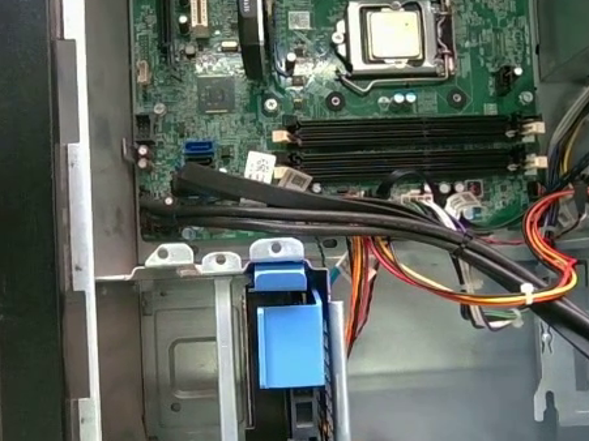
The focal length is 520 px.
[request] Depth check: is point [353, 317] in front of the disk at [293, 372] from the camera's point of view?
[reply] No
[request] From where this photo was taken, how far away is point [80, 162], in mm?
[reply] Around 157 millimeters
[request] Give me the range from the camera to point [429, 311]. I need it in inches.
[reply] Around 12.9 inches
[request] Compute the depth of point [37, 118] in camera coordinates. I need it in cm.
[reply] Around 15.1 centimeters
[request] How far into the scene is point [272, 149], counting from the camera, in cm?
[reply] Around 31.3 centimeters
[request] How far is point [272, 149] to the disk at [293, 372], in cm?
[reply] Around 17.7 centimeters
